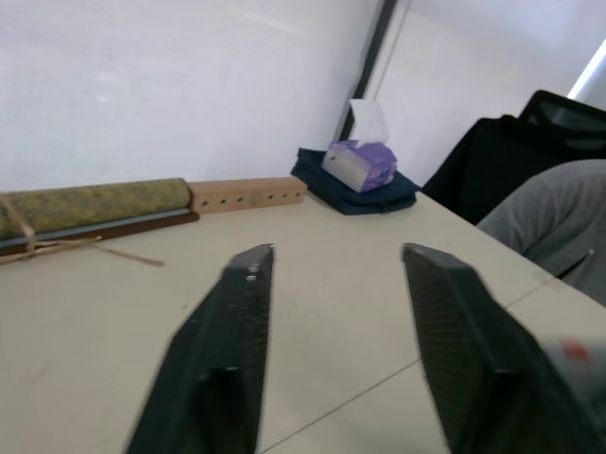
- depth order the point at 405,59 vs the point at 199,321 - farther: point at 405,59
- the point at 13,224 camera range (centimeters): 35.6
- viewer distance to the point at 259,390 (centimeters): 7.0
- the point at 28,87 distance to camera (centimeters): 57.7
